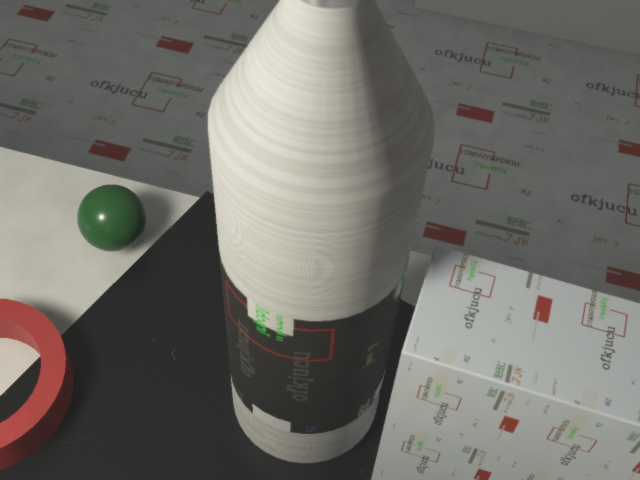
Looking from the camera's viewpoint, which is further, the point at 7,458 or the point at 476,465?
the point at 7,458

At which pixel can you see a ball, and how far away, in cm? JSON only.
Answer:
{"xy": [111, 217], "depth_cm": 53.6}

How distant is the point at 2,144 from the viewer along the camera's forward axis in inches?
66.95

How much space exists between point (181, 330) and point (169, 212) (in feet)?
0.33

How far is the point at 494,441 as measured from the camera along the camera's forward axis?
1.237 feet

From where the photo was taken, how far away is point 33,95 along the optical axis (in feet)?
5.88

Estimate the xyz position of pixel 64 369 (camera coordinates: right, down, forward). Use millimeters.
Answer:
(-148, 75, 484)

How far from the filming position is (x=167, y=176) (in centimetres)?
166.6

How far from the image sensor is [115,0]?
6.557ft

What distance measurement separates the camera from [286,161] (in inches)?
11.44

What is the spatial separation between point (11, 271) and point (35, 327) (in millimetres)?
73

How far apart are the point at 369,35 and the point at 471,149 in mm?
1506

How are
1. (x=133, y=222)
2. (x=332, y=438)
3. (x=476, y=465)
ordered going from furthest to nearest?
(x=133, y=222) > (x=332, y=438) > (x=476, y=465)

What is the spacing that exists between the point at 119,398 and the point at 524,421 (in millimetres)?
254

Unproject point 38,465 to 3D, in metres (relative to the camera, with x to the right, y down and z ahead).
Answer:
(-0.160, 0.128, 0.473)

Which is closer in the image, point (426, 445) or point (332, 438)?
point (426, 445)

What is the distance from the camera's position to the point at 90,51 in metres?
1.88

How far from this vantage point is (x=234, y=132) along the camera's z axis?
30.0 centimetres
